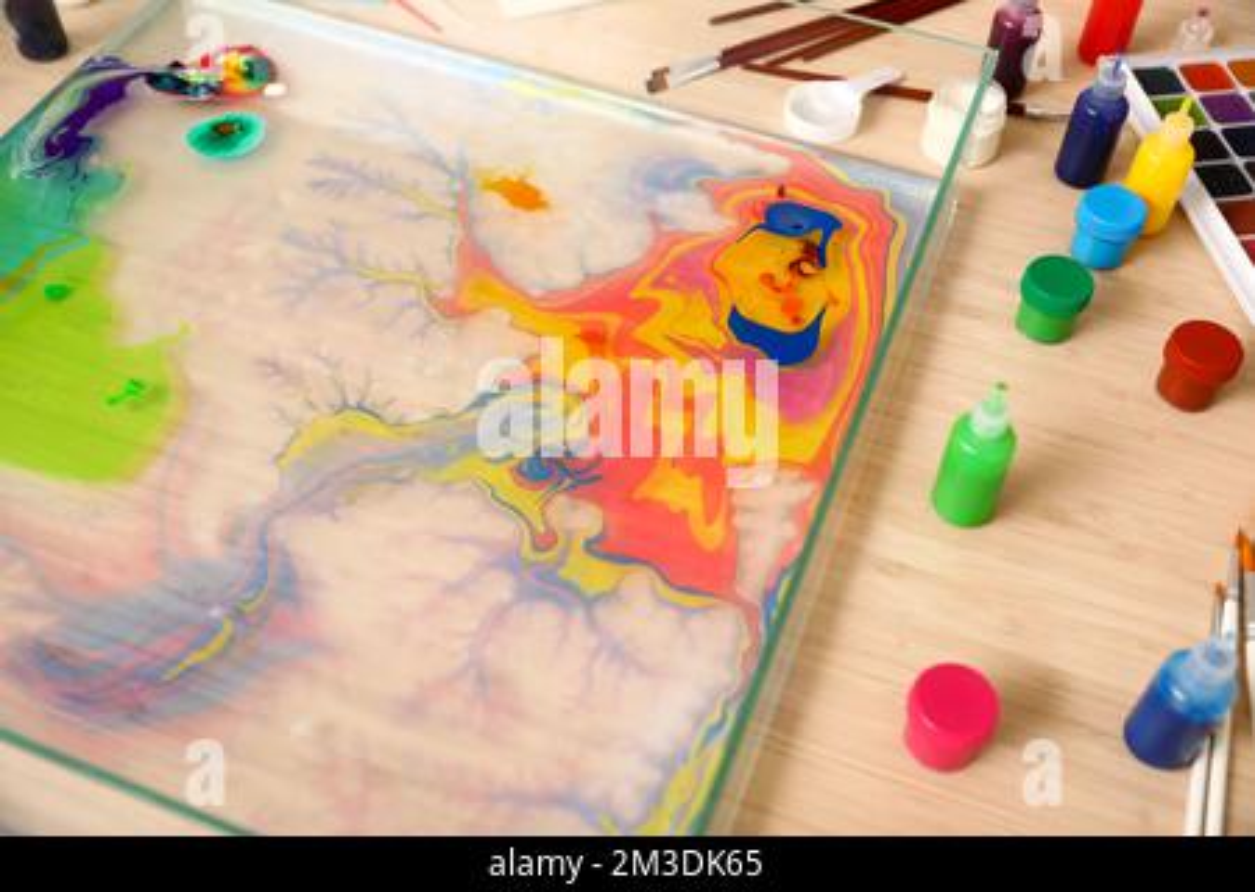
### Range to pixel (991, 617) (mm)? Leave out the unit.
923

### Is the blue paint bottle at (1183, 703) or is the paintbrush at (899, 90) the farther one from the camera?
paintbrush

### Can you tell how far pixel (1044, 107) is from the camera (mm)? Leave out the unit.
1118

